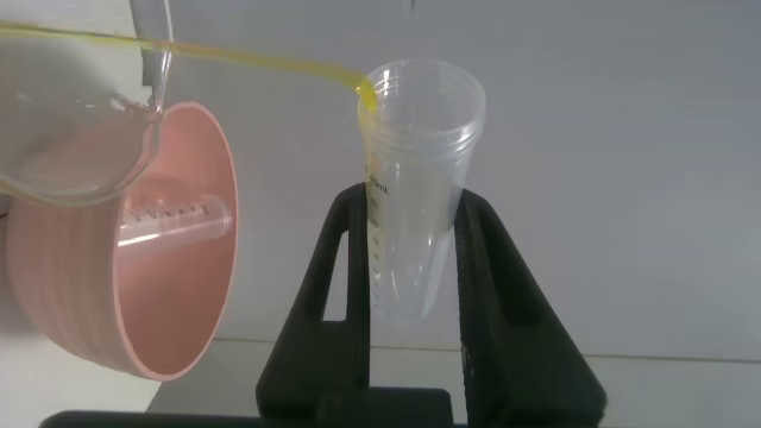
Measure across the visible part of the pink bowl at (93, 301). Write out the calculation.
Physical size ≈ 13.5 cm
Edges: (36, 325), (237, 204)
Apparent size = √((237 − 36)² + (325 − 204)²) = 235 px
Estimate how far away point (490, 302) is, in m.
0.084
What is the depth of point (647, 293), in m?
0.401
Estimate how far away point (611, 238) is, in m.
0.364
